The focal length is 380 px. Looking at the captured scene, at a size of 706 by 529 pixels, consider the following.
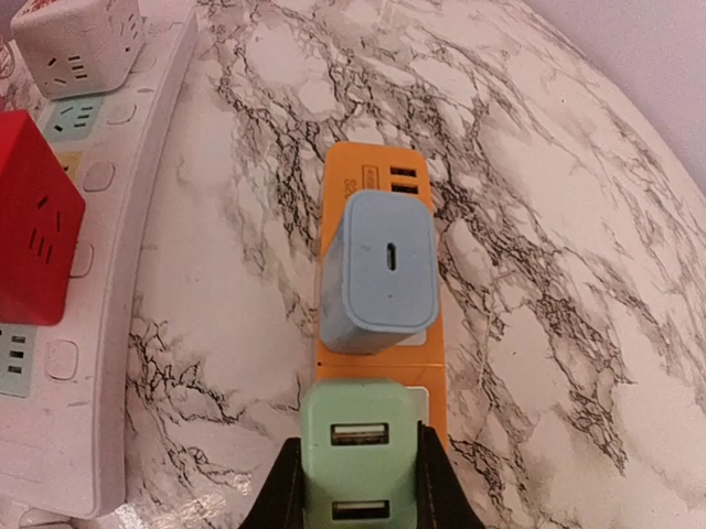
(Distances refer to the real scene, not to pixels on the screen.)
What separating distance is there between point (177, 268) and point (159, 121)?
0.265ft

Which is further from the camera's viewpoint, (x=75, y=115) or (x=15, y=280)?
(x=75, y=115)

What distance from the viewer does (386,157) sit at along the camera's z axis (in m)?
0.174

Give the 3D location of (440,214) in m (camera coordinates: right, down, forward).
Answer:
(0.053, -0.026, 0.204)

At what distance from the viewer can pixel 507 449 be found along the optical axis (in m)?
0.157

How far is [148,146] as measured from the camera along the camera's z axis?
16.6cm

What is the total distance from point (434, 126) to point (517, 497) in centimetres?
22.1

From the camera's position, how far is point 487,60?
28.1cm

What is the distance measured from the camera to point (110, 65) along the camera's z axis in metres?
0.155

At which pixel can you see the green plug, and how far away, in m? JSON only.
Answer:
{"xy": [360, 441], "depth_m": 0.077}

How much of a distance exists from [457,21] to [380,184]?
255 mm

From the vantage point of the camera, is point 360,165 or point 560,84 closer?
point 360,165

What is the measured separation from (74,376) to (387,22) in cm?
32.9

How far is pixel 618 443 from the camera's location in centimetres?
16.4

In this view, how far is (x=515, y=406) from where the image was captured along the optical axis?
16.6 cm

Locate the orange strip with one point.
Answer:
[375,183]

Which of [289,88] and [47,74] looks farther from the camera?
[289,88]

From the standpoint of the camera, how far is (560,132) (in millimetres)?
258

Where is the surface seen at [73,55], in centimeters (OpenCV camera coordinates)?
(-13.6, -10.4, 13.8)
